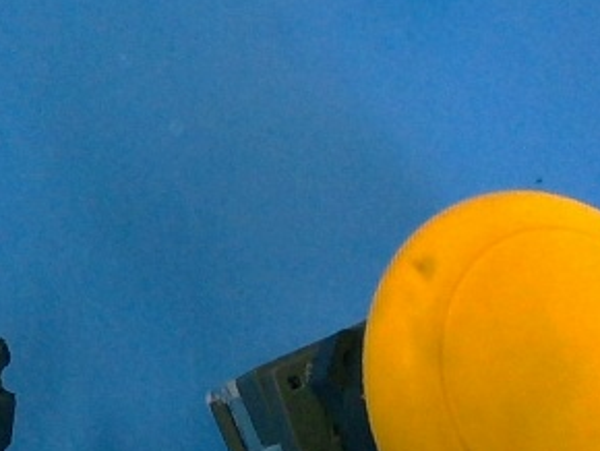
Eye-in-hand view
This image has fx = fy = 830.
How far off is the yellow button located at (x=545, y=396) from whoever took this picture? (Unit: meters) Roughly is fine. I'd say 0.08 m.
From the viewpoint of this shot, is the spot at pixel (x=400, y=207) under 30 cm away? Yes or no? yes
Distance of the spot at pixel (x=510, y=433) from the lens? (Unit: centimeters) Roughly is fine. Roughly 7 cm from the viewpoint.
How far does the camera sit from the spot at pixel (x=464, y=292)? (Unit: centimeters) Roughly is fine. Depth: 8 cm.
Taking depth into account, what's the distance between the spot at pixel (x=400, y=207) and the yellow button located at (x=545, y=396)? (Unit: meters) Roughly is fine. I get 0.09 m.
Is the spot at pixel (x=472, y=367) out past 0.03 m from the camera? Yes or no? yes
